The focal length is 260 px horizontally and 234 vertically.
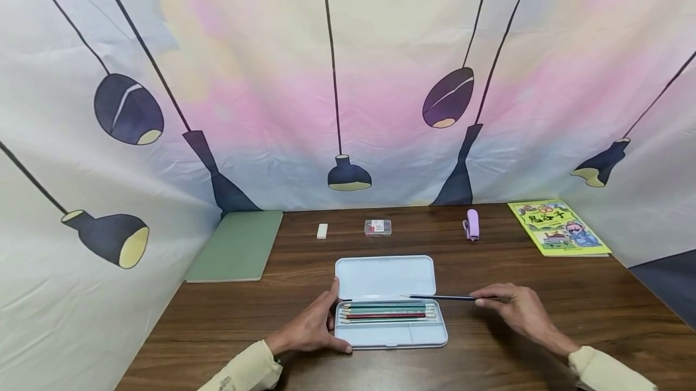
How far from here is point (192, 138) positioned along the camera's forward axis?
0.54 meters

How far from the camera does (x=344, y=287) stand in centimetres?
52.4

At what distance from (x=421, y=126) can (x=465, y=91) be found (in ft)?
0.35

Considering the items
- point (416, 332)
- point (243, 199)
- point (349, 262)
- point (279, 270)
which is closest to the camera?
point (416, 332)

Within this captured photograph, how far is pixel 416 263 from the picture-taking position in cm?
52.8

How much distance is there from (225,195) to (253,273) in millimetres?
252

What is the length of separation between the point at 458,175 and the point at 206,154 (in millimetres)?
619

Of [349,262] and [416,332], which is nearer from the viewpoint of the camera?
[416,332]

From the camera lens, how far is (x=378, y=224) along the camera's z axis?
682 millimetres

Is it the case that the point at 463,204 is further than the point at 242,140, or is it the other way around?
the point at 463,204

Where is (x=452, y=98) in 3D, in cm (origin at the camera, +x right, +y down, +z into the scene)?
(18.6, -20.7, 49.5)

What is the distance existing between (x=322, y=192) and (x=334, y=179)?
0.07 metres

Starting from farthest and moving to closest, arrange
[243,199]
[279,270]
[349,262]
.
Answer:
[243,199], [279,270], [349,262]

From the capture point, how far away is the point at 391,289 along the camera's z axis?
514 millimetres

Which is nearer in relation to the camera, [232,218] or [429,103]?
[429,103]

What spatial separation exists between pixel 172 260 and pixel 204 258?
0.09 metres

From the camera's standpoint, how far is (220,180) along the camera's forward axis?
25.41 inches

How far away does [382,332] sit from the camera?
0.46m

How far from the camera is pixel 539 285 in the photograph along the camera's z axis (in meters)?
0.52

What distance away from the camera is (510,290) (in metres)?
0.42

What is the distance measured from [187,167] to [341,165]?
346mm

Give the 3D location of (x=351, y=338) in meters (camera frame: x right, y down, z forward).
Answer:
(-0.009, 0.283, 0.453)

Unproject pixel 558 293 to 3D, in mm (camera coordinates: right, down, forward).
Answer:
(402, 217, 508)
